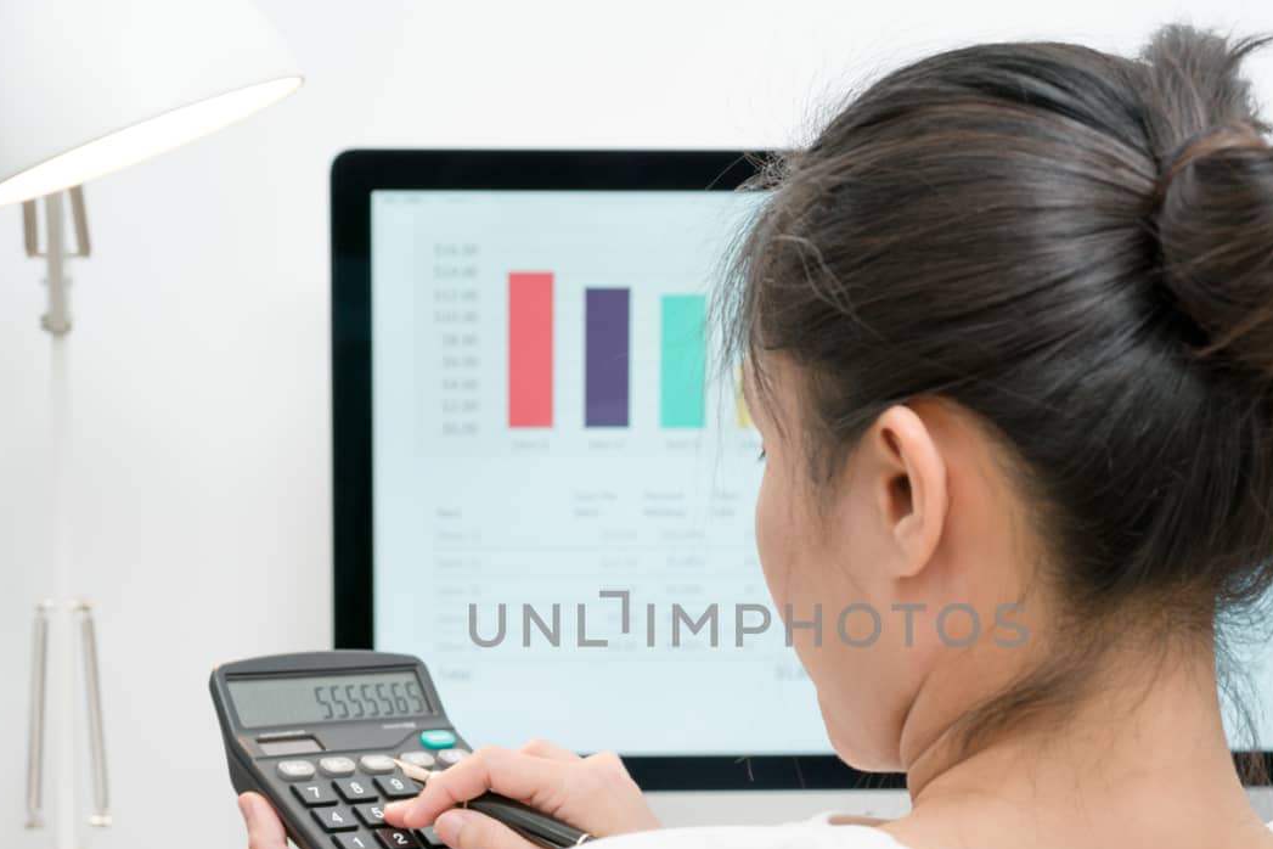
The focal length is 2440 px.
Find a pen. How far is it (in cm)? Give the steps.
Position in the image: (511, 814)
Endpoints: (394, 762), (579, 843)
Apparent span = √((579 - 394)² + (843 - 762)²) = 202 px
Physical span ≈ 8.8 cm
Depth = focal length × physical span / apparent span = 2440 × 8.8 / 202 = 106.3 cm
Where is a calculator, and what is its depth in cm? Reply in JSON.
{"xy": [348, 768], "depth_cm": 114.2}
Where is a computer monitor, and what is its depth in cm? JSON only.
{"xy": [652, 477], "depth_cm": 135.4}
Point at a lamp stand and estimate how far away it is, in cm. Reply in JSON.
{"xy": [63, 613], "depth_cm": 137.7}
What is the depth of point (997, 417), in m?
0.845
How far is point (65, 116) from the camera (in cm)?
119.7
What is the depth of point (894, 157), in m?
0.864
